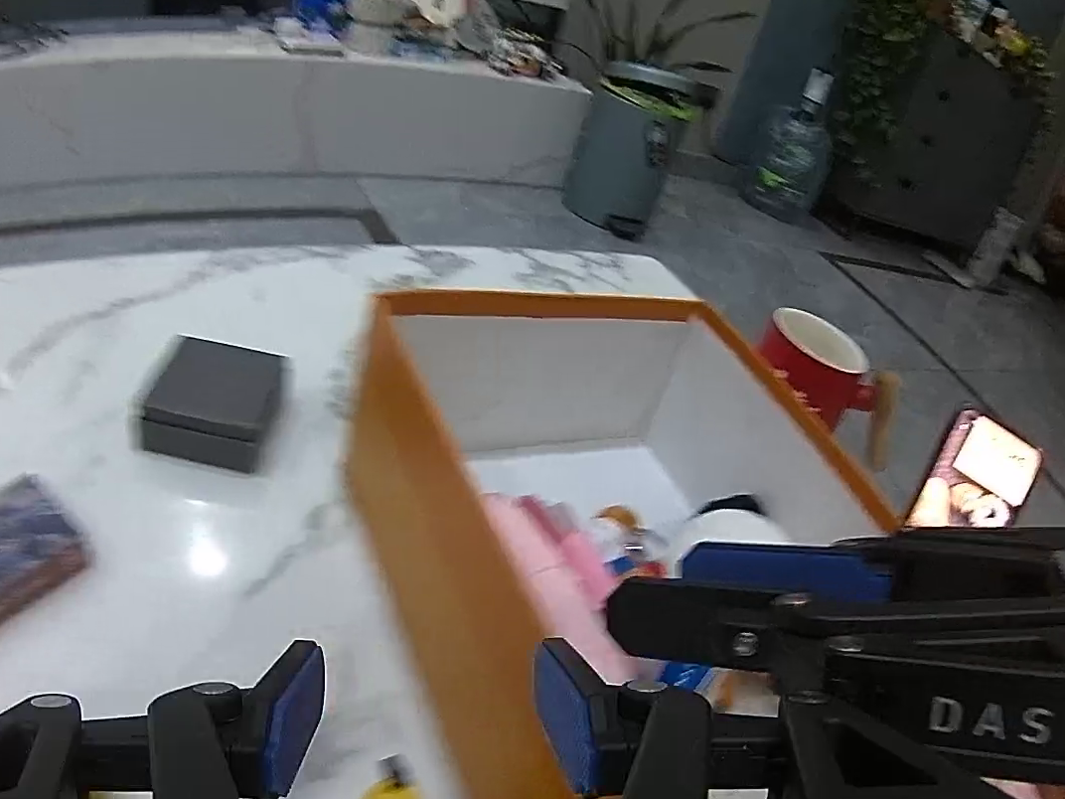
Query: Am I right that the dark grey box near (x=216, y=404) is wider than 60 millimeters? Reply YES or NO.
Result: YES
Query: Which is the more distant of the red mug and the orange box near (x=432, y=512)?
Result: The red mug, it's more distant.
